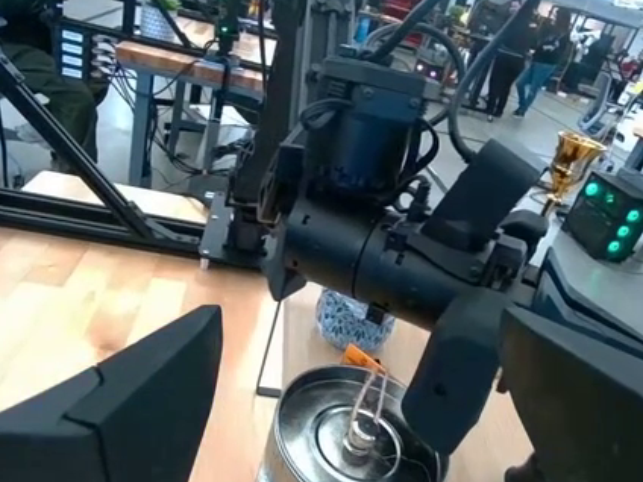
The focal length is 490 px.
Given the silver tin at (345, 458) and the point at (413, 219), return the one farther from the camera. Looks like the point at (413, 219).
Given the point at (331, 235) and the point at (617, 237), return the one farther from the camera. Looks like the point at (617, 237).
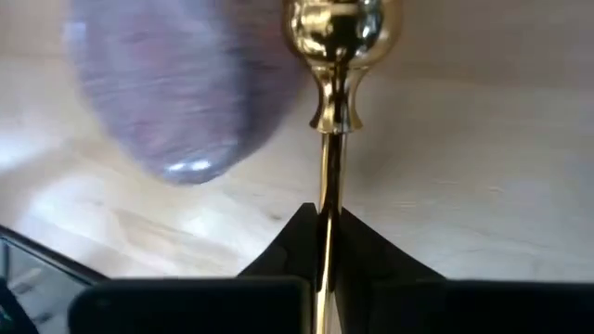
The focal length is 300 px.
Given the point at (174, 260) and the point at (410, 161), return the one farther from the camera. Looks like the point at (174, 260).
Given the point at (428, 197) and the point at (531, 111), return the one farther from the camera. Looks like the point at (428, 197).
